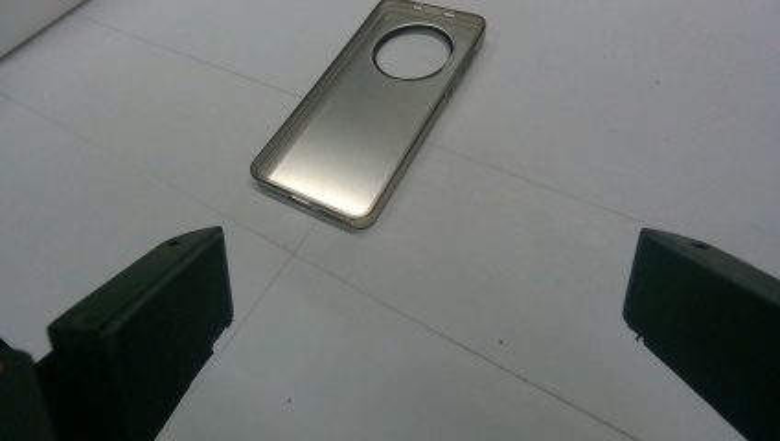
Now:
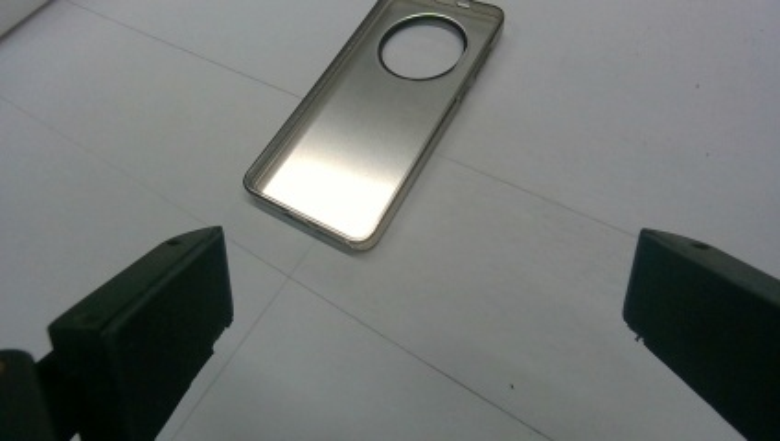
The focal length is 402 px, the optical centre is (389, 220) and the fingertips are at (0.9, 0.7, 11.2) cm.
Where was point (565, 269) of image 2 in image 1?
[548, 240]
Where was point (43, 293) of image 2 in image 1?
[56, 277]
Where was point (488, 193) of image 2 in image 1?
[475, 176]
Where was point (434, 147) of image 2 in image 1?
[424, 138]
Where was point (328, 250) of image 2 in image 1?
[329, 229]
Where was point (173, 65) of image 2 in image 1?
[182, 70]
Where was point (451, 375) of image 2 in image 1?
[445, 335]
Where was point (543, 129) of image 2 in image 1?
[524, 121]
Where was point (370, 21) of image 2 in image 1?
[365, 29]
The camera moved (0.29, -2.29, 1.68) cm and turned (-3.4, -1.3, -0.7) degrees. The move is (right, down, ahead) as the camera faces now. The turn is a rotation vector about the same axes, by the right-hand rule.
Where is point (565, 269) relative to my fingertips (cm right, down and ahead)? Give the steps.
Same point in image 1: (548, 240)
Lens distortion: small
With the camera's turn undone = (548, 240) rotated by (3.4, 1.3, 0.7) degrees = (558, 218)
Shift in y = 218 − 269 = -51 px
Pixels from centre = 218 − 220 = -2 px
Depth = (focal length × move down − pixels from centre × move ahead) ÷ shift = (402 × (-2.29) − (-2) × 1.68) ÷ (-51) = (-920.58 − (-3.36)) ÷ (-51) = -917.22 ÷ (-51) = 18.0 cm
Right of the camera = (x − centre x) × depth ÷ focal length = (565 − 389) × 18.0 ÷ 402 = 7.9 cm
Down from the camera = (y − centre y) × depth ÷ focal length = (269 − 220) × 18.0 ÷ 402 = 2.2 cm
From the fingertips = (right, down, depth) − fingertips = (7.9, 2.2, 18.0) − (0.9, 0.7, 11.2) = (7.0, 1.5, 6.8) cm
Between the fingers? no
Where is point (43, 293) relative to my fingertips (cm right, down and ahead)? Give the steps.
Same point in image 1: (56, 277)
Lens distortion: small
With the camera's turn undone = (56, 277) rotated by (3.4, 1.3, 0.7) degrees = (73, 248)
Shift in y = 248 − 293 = -45 px
Pixels from centre = 248 − 220 = 28 px
Depth = (focal length × move down − pixels from centre × move ahead) ÷ shift = (402 × (-2.29) − 28 × 1.68) ÷ (-45) = (-920.58 − 47.04) ÷ (-45) = -967.62 ÷ (-45) = 21.5 cm
Right of the camera ≈ -18.7 cm
Down from the camera ≈ 4.0 cm
From the fingertips = (right, down, depth) − fingertips = (-18.7, 4.0, 21.5) − (0.9, 0.7, 11.2) = (-19.6, 3.3, 10.3) cm
Between the fingers? no
